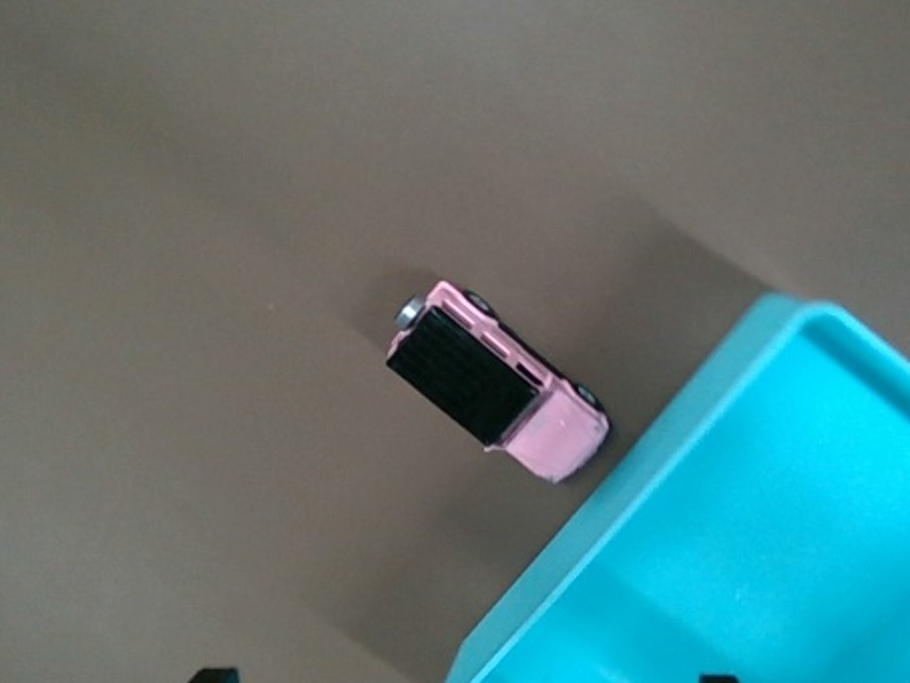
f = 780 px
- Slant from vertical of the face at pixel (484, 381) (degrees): 88
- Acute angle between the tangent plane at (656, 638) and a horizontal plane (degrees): 0
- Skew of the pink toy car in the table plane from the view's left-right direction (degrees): 38
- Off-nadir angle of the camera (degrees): 16
